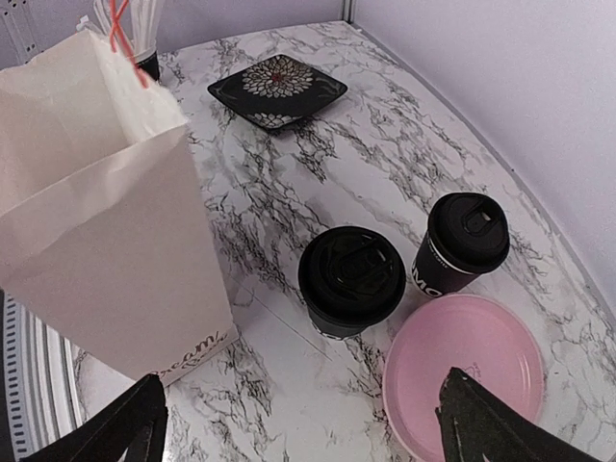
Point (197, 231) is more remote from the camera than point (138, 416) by 11.0 cm.
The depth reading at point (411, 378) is 31.2 cm.
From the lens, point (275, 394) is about 30.9 cm away.
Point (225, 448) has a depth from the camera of 27.5 cm.
